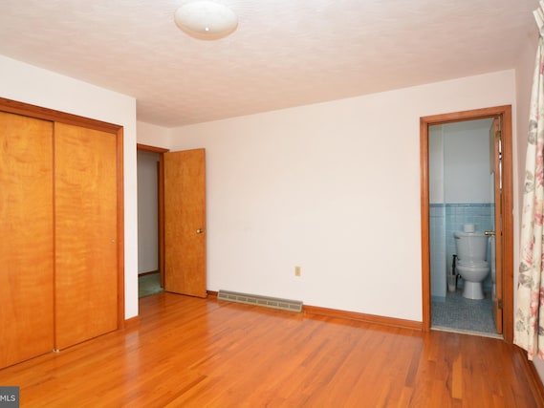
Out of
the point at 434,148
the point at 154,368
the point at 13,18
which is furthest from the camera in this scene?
the point at 434,148

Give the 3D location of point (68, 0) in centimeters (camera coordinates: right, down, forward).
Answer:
(-114, -114, 183)

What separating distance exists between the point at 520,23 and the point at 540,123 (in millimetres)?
1057

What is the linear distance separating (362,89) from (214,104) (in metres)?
1.63

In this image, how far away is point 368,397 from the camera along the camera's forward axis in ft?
7.16

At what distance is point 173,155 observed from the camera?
15.6 ft

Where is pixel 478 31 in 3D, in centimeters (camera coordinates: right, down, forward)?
(138, -116, 230)

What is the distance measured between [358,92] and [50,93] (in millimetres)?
2891

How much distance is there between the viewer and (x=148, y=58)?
8.49 ft

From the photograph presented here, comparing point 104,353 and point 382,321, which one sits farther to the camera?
point 382,321

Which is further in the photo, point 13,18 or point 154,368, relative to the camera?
point 154,368

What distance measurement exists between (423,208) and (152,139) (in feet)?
11.7

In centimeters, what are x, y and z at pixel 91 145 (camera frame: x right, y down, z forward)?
(-175, -57, 318)

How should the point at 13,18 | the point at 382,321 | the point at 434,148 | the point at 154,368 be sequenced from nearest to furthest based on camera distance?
the point at 13,18 < the point at 154,368 < the point at 382,321 < the point at 434,148

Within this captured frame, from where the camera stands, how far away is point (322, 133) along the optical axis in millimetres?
3828

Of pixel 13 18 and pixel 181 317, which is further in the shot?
pixel 181 317

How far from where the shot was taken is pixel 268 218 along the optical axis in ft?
13.8

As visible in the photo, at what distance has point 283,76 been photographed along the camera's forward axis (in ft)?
9.95

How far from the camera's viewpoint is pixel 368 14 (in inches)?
81.4

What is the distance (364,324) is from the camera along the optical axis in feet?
11.5

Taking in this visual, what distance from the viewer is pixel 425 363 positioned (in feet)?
8.68

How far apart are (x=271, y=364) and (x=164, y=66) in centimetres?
255

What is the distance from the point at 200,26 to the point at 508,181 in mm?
2861
